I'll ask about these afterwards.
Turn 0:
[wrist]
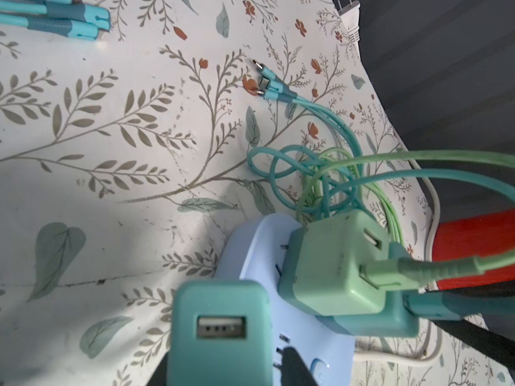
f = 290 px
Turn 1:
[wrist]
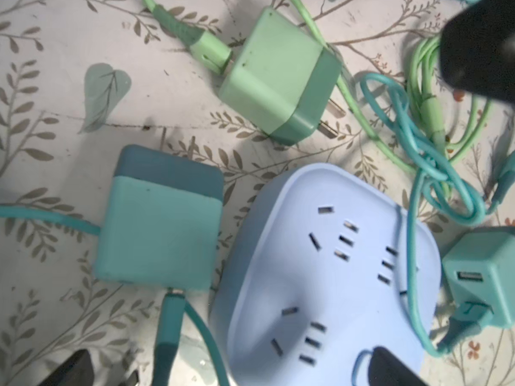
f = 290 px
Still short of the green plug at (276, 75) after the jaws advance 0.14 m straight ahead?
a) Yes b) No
b)
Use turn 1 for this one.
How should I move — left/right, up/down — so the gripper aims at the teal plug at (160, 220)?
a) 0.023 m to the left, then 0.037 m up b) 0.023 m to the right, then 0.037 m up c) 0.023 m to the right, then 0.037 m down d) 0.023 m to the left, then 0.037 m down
a)
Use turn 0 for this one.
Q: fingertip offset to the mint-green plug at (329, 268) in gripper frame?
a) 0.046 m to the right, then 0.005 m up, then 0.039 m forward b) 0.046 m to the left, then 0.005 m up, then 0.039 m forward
a)
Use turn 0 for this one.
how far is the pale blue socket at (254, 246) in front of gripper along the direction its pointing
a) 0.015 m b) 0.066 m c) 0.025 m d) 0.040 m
b)
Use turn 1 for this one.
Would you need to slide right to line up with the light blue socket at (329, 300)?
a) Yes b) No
a)
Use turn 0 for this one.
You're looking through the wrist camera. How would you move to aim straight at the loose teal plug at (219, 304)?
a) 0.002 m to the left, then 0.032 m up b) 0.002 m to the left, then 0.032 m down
a)
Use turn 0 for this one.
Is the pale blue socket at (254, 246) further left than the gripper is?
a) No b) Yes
a)
